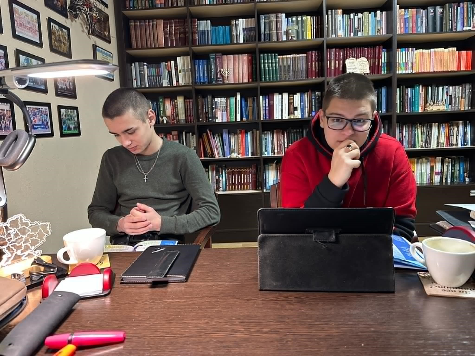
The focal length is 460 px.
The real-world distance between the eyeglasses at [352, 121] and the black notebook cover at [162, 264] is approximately 67.3 cm.
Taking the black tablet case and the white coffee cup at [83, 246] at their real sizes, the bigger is the black tablet case.
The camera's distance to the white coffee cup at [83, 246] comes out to 105.9 cm.
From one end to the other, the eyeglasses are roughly 12.7 cm.
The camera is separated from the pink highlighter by 78.3 cm.
